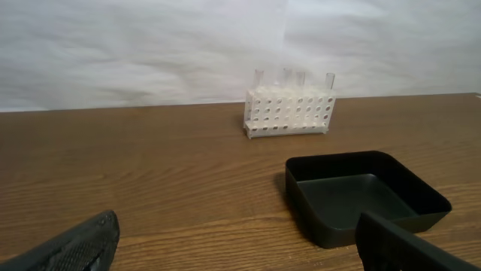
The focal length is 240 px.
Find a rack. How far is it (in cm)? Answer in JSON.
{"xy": [289, 113], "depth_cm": 48.9}
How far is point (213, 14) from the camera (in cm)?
53.2
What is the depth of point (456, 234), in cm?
31.2
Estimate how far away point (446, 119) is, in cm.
63.7
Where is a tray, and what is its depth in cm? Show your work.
Location: (364, 197)
Edge pixels: (295, 205), (430, 186)
Span in pixels = √((430 - 295)² + (205 - 186)²) = 136 px
Physical span ≈ 18.7 cm
Depth = focal length × physical span / span in pixels = 240 × 18.7 / 136 = 33.0 cm
